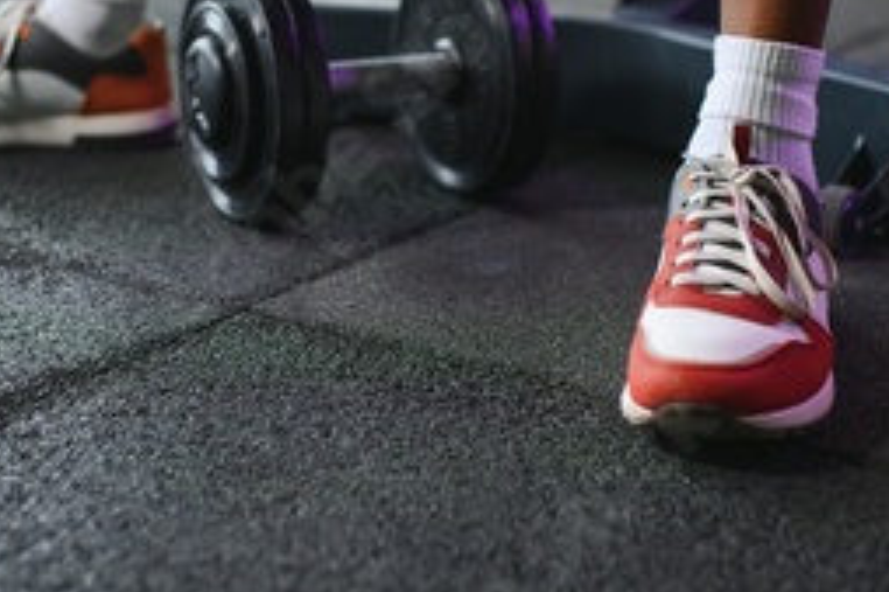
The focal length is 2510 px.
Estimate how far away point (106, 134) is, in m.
2.032
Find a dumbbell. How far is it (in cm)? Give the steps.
Location: (425, 78)
Opposite edges: (183, 96), (554, 61)
Span in pixels = √((554 − 183)² + (96 − 61)²) = 373 px
Actual span ≈ 27.4 cm
Distance from the camera = focal length × actual span / span in pixels = 2510 × 27.4 / 373 = 184.4 cm
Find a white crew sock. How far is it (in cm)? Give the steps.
Location: (764, 103)
Opposite edges: (740, 36), (803, 183)
Span in pixels = √((803 − 740)² + (183 − 36)²) = 160 px
Actual span ≈ 10.1 cm
Distance from the camera = focal length × actual span / span in pixels = 2510 × 10.1 / 160 = 158.4 cm
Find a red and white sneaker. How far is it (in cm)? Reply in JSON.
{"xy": [8, 92], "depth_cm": 200.2}
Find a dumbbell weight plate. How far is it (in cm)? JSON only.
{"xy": [253, 89], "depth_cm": 177.2}
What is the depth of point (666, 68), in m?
2.021
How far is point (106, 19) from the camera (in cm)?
198.3
